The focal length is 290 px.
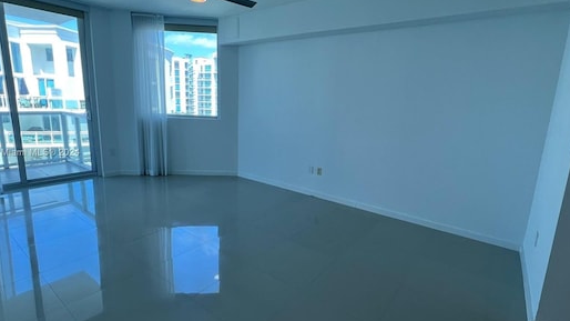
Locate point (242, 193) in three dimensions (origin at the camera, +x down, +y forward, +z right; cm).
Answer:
(46, 407, -59)

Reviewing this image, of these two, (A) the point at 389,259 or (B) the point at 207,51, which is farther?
(B) the point at 207,51

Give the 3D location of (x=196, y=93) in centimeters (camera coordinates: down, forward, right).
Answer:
(-108, 475, -142)

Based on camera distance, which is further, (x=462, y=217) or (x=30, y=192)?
(x=30, y=192)

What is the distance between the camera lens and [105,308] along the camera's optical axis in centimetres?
184

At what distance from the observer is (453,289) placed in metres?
2.09

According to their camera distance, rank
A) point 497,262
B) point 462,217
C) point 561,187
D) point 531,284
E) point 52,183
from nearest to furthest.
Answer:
1. point 561,187
2. point 531,284
3. point 497,262
4. point 462,217
5. point 52,183

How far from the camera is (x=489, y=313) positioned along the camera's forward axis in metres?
1.86

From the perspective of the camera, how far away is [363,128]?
347 cm

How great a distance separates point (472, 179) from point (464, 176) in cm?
8

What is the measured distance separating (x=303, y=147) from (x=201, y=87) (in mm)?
1992

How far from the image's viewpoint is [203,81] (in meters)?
4.68

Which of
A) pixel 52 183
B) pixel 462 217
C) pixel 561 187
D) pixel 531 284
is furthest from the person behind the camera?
pixel 52 183

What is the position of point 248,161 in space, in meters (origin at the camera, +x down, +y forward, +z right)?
(0.01, 4.80, -0.58)

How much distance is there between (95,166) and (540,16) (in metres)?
5.79

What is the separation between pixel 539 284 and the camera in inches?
68.6

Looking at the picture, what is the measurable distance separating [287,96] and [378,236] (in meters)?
2.25

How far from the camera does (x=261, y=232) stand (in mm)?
2916

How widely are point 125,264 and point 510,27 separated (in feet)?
12.3

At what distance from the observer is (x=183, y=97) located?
15.6 ft

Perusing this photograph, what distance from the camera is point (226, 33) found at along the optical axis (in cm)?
429

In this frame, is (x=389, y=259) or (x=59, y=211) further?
(x=59, y=211)

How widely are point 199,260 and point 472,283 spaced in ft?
6.93
